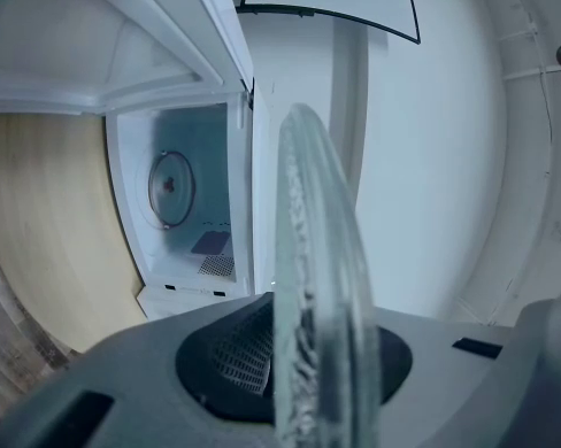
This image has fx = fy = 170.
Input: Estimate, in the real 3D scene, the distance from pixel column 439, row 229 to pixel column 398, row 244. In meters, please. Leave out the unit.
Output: 0.397
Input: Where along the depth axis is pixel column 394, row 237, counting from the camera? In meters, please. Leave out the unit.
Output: 1.015
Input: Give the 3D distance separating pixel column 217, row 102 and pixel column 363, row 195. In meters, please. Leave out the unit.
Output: 0.917
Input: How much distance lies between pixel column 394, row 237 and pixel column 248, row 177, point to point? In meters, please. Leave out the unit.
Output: 1.136
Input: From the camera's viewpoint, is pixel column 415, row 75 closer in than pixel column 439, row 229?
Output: Yes
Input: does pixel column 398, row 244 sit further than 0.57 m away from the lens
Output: Yes
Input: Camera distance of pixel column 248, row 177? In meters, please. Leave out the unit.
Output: 0.216
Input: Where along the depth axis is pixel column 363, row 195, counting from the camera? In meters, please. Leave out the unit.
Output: 0.910
